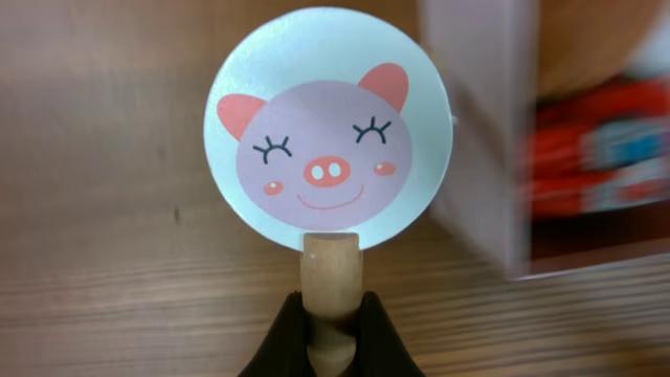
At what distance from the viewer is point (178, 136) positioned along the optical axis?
20.3 centimetres

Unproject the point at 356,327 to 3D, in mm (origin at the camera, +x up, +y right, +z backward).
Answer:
(-32, 5, -80)

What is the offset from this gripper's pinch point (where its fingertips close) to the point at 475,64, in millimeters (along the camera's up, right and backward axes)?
(88, 63, -53)

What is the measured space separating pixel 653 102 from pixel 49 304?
361 mm

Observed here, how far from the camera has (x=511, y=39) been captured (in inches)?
4.81

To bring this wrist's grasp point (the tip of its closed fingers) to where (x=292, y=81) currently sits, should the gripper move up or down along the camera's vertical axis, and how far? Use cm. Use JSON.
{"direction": "up", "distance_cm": 5.7}

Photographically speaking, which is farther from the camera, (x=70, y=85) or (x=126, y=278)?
(x=126, y=278)

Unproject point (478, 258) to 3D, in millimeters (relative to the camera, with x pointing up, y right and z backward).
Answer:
(-49, 103, -244)

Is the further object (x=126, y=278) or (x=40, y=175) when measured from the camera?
(x=126, y=278)

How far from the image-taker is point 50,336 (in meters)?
0.229

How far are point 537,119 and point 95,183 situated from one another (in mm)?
245

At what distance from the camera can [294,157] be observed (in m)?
0.078

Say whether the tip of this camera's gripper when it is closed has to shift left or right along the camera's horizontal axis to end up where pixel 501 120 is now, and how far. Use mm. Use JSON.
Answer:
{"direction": "right", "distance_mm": 68}

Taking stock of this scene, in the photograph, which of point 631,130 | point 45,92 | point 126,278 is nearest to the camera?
point 631,130

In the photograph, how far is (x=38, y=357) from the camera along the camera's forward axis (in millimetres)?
232

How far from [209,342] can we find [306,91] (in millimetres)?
229

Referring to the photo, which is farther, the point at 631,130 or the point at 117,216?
the point at 117,216

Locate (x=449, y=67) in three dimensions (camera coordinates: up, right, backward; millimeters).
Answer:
(63, 59, -174)

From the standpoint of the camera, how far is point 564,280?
25.7 cm

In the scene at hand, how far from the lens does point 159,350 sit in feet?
0.784

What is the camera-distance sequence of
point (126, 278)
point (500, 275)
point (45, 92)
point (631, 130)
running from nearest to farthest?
point (631, 130)
point (45, 92)
point (126, 278)
point (500, 275)

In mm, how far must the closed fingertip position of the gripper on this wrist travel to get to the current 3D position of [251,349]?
182

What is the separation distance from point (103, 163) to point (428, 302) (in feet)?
0.771

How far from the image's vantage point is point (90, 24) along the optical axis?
18.3 cm

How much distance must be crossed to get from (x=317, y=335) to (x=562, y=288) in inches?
10.12

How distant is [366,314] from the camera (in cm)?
7.7

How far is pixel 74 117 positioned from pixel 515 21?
0.228m
